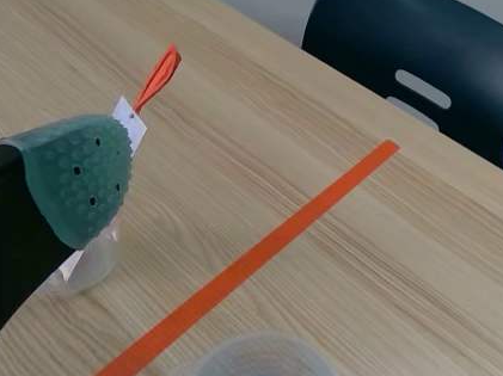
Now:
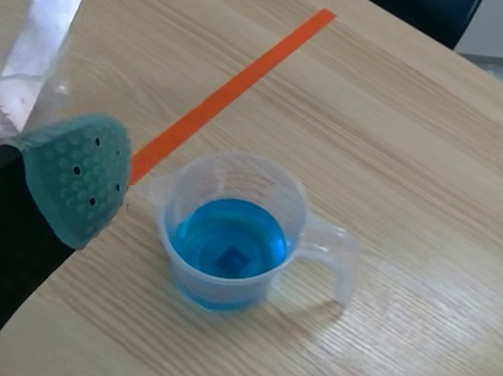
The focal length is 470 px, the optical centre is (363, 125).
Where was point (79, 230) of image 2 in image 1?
on the gripper
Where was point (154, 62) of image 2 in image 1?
[209, 202]
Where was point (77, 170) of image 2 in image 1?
on the gripper
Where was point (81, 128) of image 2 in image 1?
on the gripper
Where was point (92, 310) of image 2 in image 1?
out of view
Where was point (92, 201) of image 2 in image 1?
on the gripper
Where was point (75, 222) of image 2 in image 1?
on the gripper
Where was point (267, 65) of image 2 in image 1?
[323, 204]
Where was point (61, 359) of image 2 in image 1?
out of view
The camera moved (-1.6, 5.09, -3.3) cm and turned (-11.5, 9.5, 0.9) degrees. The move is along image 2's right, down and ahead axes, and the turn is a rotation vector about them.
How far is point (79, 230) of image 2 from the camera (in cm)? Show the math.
In image 1: it moves with the camera, so can't triangulate
Depth by eye ≈ 9.4 cm
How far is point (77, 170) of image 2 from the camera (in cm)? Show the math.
In image 1: it moves with the camera, so can't triangulate
Depth by eye ≈ 9.2 cm
